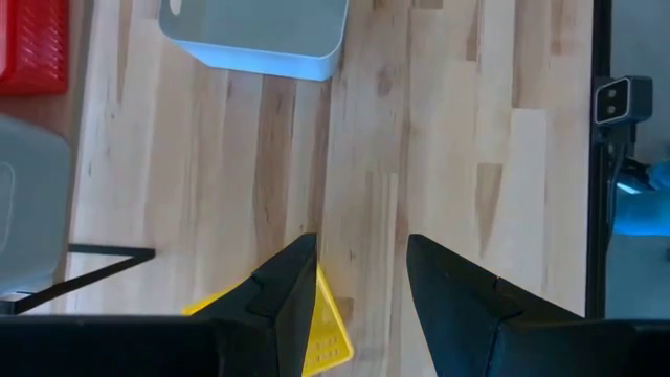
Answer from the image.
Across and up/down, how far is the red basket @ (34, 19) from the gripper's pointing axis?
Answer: left by 9.2 in and up by 3.5 in
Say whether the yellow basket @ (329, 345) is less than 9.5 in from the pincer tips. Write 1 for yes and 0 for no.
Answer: 0
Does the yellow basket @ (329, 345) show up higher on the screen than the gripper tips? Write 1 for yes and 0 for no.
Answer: 0
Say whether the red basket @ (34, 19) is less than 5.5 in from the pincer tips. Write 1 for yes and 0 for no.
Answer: 0
